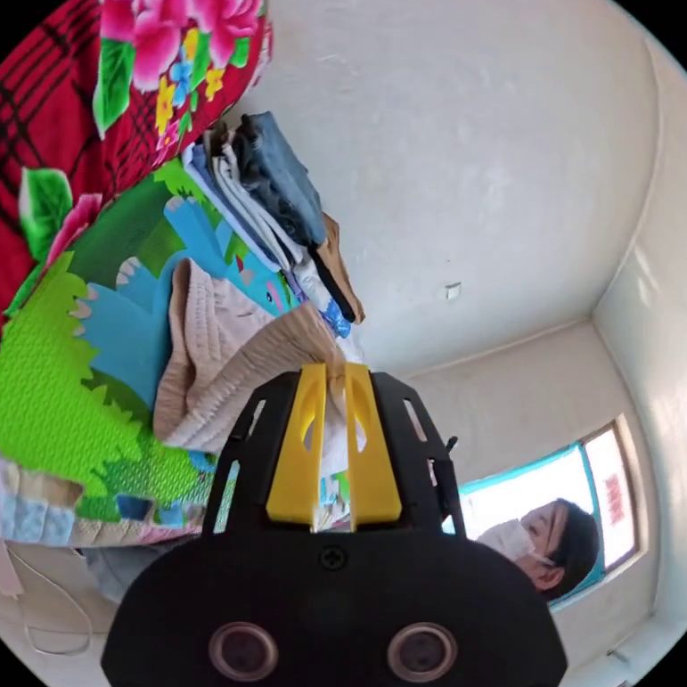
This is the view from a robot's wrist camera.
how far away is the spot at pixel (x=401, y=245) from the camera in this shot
118.6 cm
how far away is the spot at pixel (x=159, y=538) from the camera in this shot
17.3 cm
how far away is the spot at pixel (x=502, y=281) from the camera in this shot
143.1 cm
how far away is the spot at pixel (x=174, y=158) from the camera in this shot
35.4 cm
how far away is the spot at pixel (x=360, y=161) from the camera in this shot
82.7 cm
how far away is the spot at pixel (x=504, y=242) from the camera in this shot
118.1 cm
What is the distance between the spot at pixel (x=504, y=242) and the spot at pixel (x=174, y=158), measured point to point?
149.6 cm
